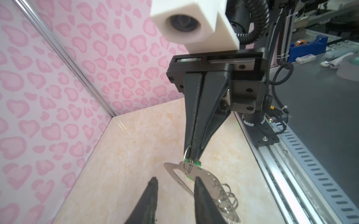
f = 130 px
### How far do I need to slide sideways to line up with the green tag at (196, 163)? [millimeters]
Right by 23 mm

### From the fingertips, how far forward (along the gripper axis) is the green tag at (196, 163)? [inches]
1 in

